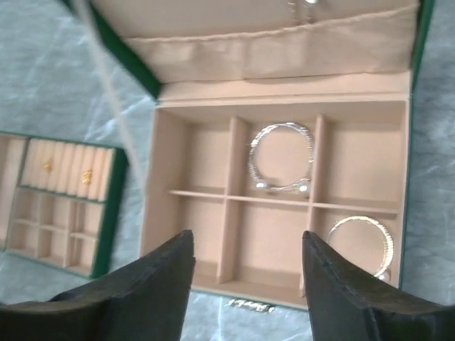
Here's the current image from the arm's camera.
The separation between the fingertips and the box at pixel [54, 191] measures 35.6 cm.
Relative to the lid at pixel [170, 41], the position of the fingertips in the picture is lower.
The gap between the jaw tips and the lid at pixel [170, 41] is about 18.6 cm.
